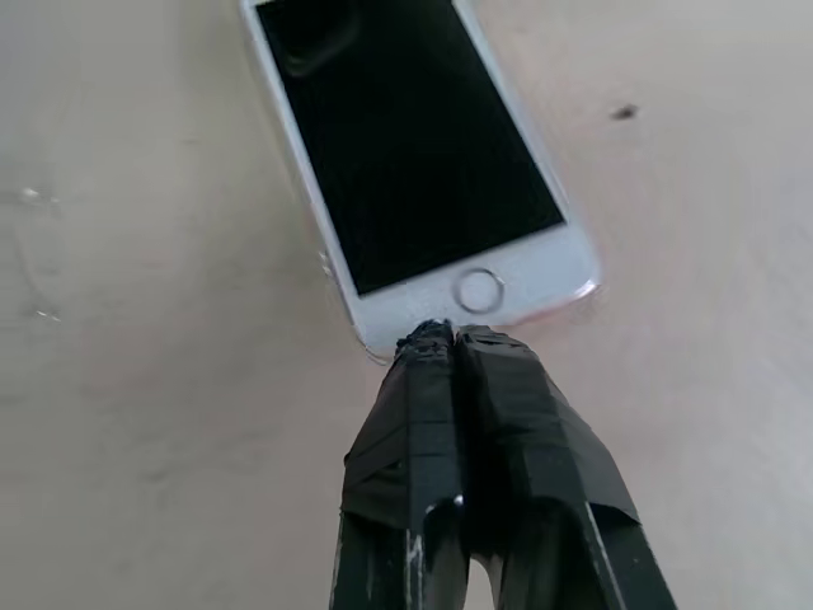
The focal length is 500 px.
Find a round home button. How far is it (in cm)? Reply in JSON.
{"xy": [478, 289], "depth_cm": 11.9}
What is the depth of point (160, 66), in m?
0.141
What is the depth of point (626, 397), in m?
0.122
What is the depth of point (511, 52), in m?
0.144
